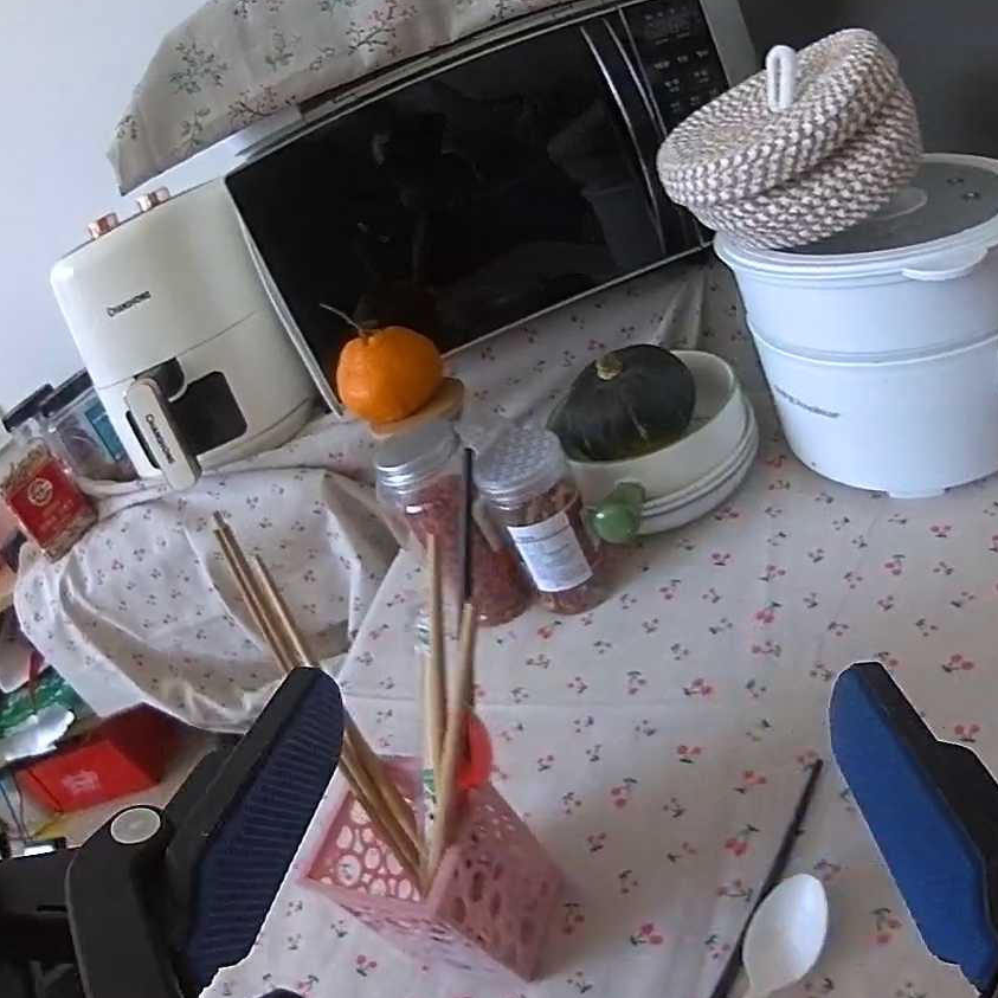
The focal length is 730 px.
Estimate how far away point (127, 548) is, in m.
0.68
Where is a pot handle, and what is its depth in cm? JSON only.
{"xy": [950, 264], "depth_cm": 34.5}
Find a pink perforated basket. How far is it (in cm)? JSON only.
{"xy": [489, 906], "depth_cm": 27.4}
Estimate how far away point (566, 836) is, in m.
0.36
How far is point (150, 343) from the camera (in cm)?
62.0
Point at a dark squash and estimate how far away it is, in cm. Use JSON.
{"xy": [633, 403], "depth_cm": 51.1}
